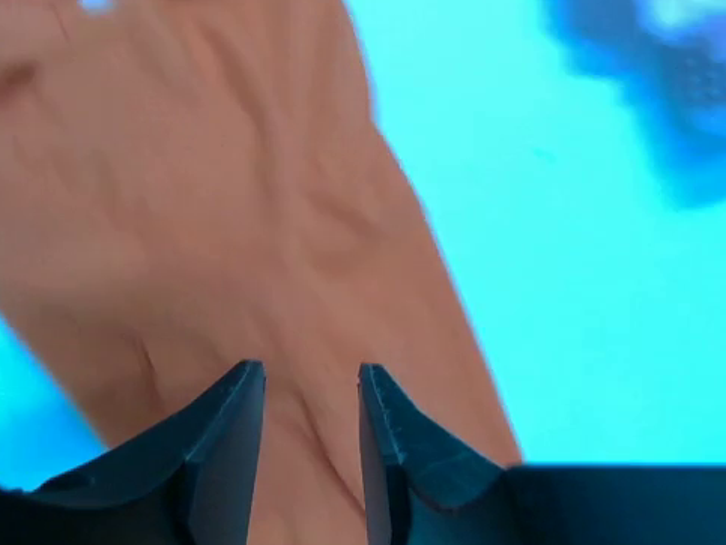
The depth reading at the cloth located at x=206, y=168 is 26 cm.
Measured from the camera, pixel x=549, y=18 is 35 cm away.
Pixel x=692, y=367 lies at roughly 44 cm from the camera.
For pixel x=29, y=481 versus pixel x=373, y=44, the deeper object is pixel x=373, y=44.
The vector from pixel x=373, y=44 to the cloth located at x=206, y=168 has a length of 11 cm.
